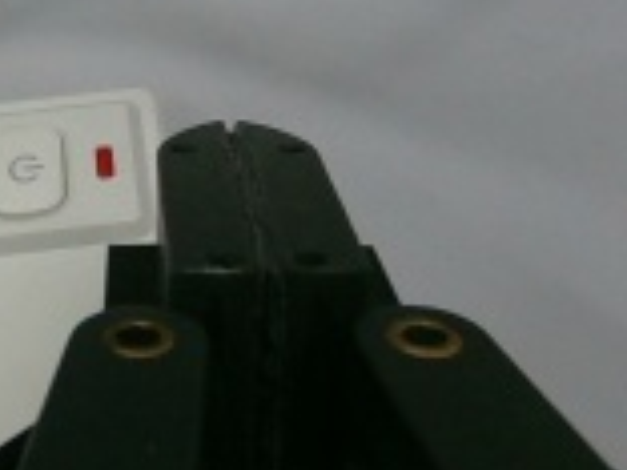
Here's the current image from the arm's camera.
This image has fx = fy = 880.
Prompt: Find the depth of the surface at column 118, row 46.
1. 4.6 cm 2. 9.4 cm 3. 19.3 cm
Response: 3

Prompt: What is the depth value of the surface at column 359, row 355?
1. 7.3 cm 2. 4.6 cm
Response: 1

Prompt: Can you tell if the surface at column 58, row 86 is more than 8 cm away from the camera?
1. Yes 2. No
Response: 1

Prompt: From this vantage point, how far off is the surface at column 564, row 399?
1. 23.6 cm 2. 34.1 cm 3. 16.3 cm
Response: 3

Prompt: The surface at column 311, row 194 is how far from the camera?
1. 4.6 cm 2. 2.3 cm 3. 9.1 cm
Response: 3

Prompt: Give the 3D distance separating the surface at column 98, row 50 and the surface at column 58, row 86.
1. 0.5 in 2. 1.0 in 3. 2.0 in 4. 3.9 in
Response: 1

